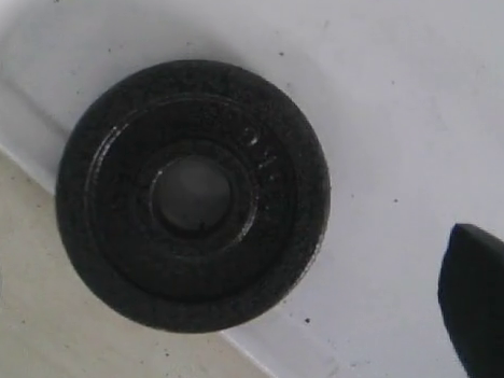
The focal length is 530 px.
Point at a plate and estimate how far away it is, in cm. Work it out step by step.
Position in the image: (192, 195)
Endpoints: (58, 172), (326, 220)
Size in the image = √((326 − 58)² + (220 − 172)²) = 272 px
Actual size ≈ 9.2 cm
Depth = focal length × actual size ÷ size in the image = 530 × 9.2 ÷ 272 = 17.9 cm
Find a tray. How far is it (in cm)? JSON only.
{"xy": [402, 23], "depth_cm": 18.9}
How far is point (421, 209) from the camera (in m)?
0.196
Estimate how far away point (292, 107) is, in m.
0.181
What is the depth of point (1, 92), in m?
0.197
